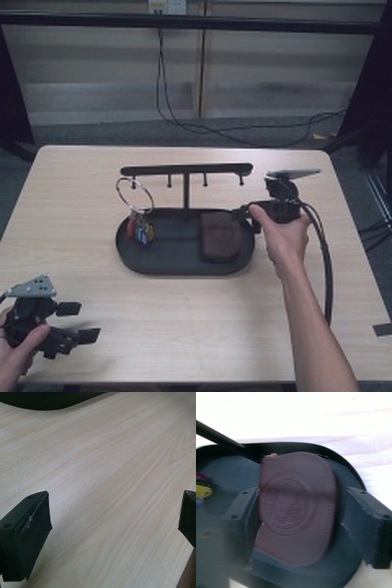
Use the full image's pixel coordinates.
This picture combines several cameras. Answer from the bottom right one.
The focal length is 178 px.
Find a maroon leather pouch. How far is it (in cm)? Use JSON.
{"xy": [297, 510], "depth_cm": 16.5}
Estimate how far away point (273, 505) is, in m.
0.18
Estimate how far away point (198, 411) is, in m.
0.35
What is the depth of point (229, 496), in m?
0.25
